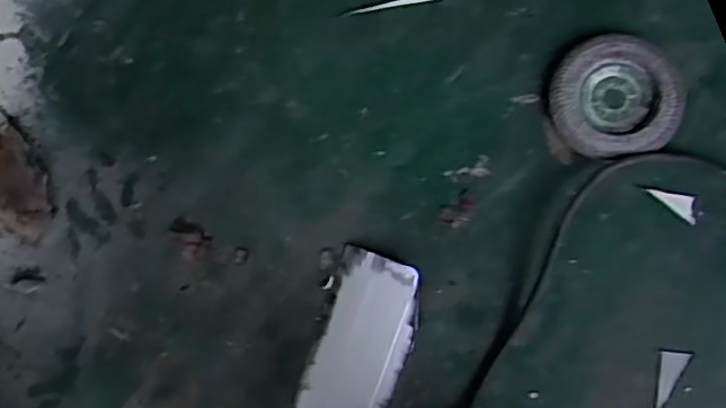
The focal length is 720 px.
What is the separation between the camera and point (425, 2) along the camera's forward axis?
568 mm

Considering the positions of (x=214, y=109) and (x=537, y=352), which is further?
(x=214, y=109)

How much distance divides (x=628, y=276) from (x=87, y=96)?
458mm

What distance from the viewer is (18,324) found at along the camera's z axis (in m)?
0.599

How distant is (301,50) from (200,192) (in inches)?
5.60

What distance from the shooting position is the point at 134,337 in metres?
0.587

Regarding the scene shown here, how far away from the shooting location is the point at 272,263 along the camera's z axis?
573 millimetres

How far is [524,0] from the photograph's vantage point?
553 millimetres

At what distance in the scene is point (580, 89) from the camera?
0.534 m

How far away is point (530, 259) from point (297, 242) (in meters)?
0.180

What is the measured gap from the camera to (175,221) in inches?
23.14

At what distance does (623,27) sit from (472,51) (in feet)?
0.366

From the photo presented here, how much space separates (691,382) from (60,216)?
51.1 cm

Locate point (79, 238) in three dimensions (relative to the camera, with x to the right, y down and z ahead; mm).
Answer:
(-236, 29, 599)

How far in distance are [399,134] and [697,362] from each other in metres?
0.273

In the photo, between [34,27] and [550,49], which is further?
[34,27]

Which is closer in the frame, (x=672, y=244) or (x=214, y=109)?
(x=672, y=244)

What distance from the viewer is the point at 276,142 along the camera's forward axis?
0.582 m

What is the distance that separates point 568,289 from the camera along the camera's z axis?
531 mm

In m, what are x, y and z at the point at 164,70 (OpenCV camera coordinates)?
(-0.166, -0.111, 0.600)

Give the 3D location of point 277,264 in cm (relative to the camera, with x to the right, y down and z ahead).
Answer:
(-6.8, 4.8, 57.2)
